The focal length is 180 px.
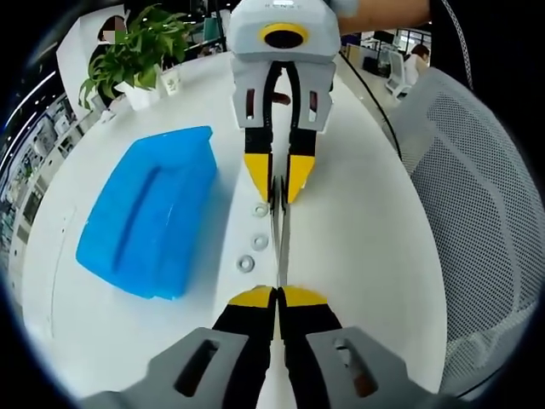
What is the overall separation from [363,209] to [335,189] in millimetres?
35

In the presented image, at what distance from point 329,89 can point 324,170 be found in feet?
0.312

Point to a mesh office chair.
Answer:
(480, 213)

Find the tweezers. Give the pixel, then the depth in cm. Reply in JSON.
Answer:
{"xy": [278, 247], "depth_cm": 14.8}

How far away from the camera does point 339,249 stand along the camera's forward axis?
144 mm

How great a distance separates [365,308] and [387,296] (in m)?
0.024

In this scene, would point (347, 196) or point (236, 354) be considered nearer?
point (236, 354)

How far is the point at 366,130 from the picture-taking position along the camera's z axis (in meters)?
0.248

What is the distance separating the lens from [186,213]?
13.5cm

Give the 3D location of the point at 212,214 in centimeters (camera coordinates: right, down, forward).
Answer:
(-6.2, 0.8, 16.8)

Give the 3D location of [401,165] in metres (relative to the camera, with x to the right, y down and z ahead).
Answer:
(0.175, -0.056, 0.202)

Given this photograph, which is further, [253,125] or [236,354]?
[253,125]

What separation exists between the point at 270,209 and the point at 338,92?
35.8 cm

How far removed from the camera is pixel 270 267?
5.44 inches

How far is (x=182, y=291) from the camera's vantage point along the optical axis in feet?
0.397

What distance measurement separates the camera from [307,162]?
144mm

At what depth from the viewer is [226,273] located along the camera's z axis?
0.135 meters

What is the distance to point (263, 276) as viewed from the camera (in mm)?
134

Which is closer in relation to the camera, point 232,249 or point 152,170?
point 232,249

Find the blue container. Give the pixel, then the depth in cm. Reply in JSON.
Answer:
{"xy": [149, 213], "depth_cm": 16.7}
